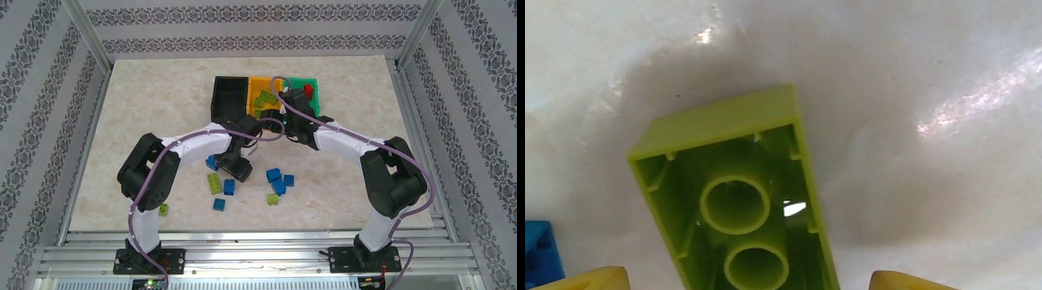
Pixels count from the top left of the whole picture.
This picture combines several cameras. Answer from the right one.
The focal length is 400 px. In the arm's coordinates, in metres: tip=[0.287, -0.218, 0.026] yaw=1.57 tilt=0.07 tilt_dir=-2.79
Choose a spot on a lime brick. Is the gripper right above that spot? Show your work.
Lime brick: pixel (738, 212)
Spot straight below the gripper: (749, 288)
Offset right in the picture ≈ -0.003 m
Offset up in the picture ≈ 0.023 m
Picture right, in the arm's axes = (cos(yaw), sin(yaw)) = (cos(1.57), sin(1.57)) = (0.001, 1.000)
Picture up, in the arm's axes = (-sin(yaw), cos(yaw)) = (-1.000, 0.001)
Move = offset right · picture right + offset up · picture up = -0.003 · (0.001, 1.000) + 0.023 · (-1.000, 0.001) = (-0.023, -0.003) m
Goal = tip + move = (0.287, -0.218) + (-0.023, -0.003) = (0.264, -0.221) m
Distance to move = √((-0.023)² + (-0.003)²) = 0.023 m
Lined up (within 0.02 m)? 0.023 ≥ 0.02, so no
